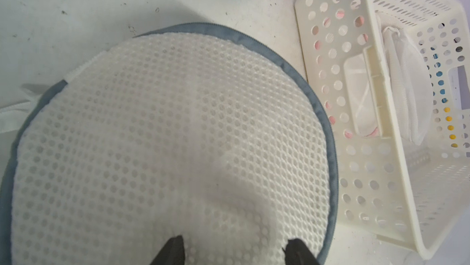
What left/right and up/down correction puts the laundry bag seen at column 165, row 133 dead ahead of the jaws?
left by 3.3 cm; up by 3.8 cm
Robot, how far forward along the gripper's axis is the laundry bag seen at column 165, row 133 from your fingertips?
2.7 cm
